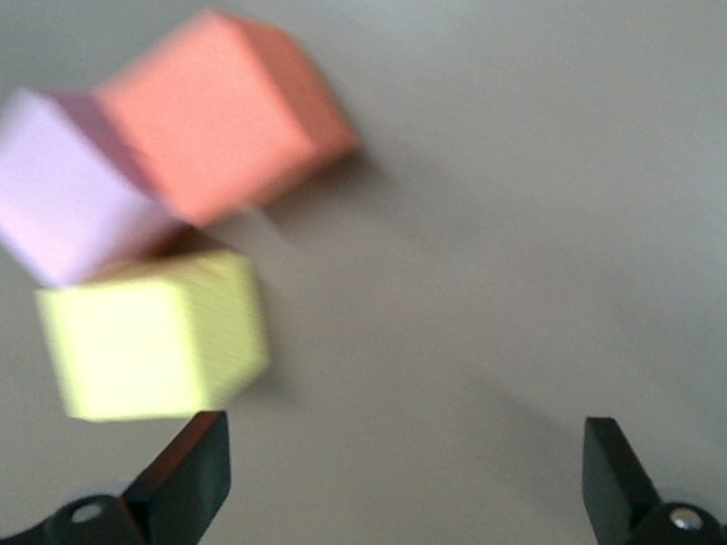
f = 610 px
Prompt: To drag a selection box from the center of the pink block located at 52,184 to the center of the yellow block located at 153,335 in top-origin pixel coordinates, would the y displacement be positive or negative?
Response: Positive

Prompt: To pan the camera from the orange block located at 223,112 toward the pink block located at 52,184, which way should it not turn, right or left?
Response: Right

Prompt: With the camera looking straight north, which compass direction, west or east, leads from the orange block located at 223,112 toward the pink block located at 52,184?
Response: West

